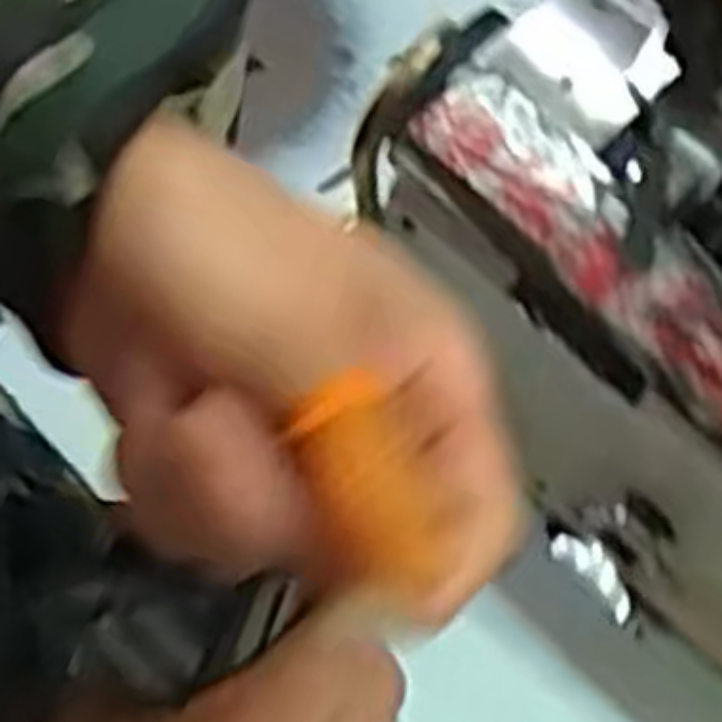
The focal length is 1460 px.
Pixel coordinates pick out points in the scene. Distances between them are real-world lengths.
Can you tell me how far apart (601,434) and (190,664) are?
24.9 centimetres

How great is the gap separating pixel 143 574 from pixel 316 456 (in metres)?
0.061

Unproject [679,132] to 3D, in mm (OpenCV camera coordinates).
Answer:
(111, -80, 499)

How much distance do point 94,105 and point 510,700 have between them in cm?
32.2

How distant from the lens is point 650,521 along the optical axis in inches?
21.18

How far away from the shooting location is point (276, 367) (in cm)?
28.9

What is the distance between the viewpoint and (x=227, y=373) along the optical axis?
295mm

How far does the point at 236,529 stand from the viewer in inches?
11.77

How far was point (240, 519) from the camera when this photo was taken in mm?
297

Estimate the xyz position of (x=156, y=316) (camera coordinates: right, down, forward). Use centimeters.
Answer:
(-4.1, -0.9, 30.1)

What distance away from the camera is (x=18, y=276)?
1.095 ft

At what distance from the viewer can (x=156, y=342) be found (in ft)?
0.994

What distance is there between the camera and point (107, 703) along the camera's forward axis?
36.7 cm

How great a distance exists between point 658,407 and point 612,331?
1.15 inches

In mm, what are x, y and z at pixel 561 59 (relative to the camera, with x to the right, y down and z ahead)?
(72, -109, 517)

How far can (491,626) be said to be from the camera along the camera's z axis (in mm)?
568
